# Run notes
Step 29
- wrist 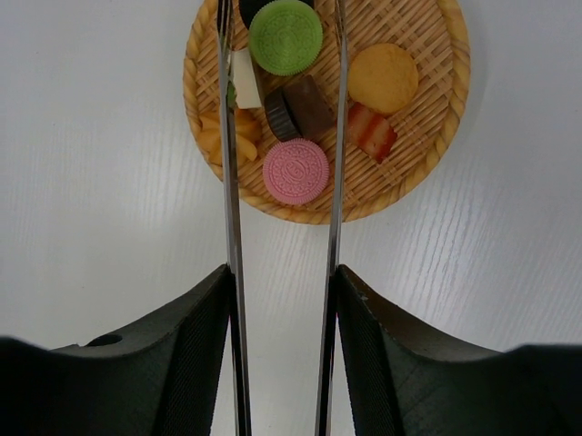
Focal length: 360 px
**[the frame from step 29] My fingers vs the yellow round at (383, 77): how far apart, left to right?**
Right 5.9 cm

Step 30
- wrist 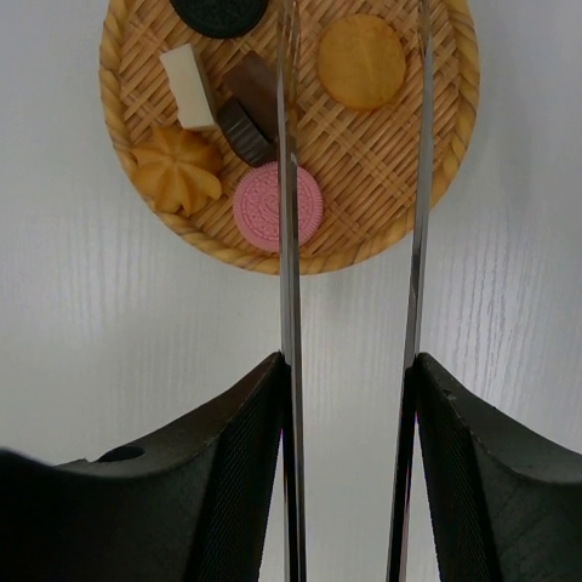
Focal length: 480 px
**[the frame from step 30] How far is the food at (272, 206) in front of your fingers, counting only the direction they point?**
10.0 cm

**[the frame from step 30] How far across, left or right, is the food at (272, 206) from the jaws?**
Left 3.8 cm

